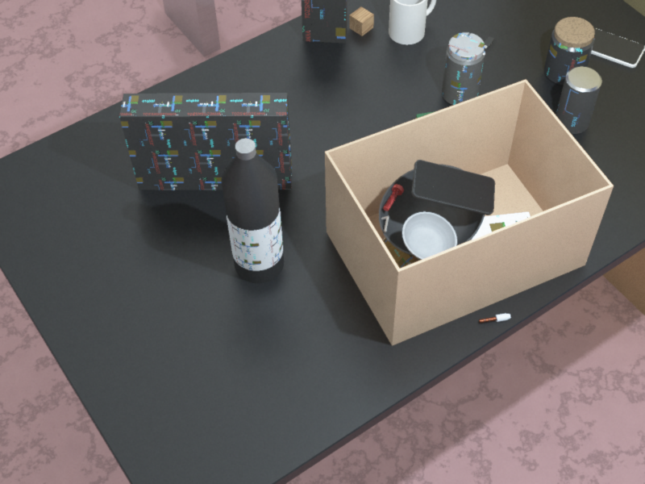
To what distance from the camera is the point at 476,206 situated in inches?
62.23

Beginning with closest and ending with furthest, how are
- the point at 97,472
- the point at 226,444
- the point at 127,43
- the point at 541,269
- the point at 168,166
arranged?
the point at 226,444, the point at 541,269, the point at 168,166, the point at 97,472, the point at 127,43

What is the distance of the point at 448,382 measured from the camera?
8.250 ft

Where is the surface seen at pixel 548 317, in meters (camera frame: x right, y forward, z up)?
(0.607, 2.624, -0.202)

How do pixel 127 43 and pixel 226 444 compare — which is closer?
pixel 226 444

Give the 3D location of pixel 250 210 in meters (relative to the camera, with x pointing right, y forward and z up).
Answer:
(-0.113, 1.533, 0.050)

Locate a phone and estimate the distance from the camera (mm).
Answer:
[617, 48], 2018 mm

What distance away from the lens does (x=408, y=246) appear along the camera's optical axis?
1.54 meters

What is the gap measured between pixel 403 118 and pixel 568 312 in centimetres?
97.0

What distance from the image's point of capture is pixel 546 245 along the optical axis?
1.59m

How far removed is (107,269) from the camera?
1725mm

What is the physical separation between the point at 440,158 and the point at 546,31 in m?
0.51

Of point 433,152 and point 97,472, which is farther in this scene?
point 97,472

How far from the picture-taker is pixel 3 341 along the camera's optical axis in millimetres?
2606

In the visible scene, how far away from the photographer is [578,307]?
2641 millimetres

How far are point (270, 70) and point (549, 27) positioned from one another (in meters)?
0.60

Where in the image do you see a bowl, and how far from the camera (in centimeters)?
(428, 235), 158.9 centimeters

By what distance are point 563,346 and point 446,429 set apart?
1.319 feet

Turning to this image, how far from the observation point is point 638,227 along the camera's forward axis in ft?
5.78
